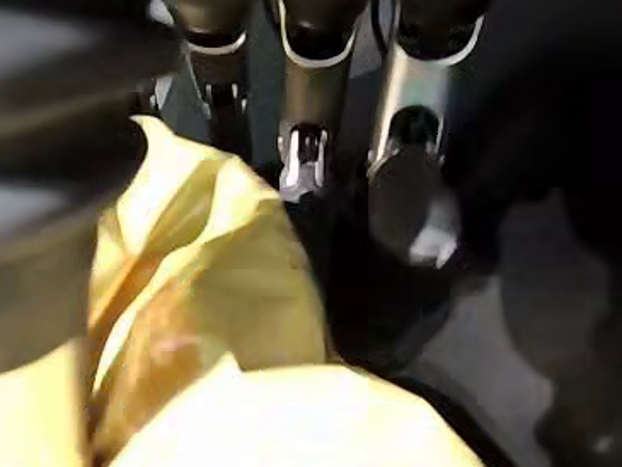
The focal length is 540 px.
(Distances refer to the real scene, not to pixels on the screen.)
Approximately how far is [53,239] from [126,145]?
18 mm

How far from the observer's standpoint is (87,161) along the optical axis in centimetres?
7.3

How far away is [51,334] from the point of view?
0.087 metres

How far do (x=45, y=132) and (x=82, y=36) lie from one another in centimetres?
1.4

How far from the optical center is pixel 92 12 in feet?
0.202

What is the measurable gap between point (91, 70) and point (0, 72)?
10 mm

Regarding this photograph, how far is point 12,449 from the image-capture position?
96mm

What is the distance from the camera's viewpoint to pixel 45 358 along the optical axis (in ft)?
0.294

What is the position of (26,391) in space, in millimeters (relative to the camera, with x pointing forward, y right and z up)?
(90, -52, -29)

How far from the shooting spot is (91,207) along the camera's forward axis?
7.4 centimetres

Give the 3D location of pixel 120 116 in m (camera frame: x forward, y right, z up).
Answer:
(0.079, -0.028, 0.017)

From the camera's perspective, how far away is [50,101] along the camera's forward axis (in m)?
0.060

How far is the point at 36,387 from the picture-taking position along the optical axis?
3.60 inches

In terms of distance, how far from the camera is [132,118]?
0.084 metres

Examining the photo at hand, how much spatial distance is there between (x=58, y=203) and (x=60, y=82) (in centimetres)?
1.7

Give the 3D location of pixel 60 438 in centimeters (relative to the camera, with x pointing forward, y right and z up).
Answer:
(10.2, -5.2, -4.2)
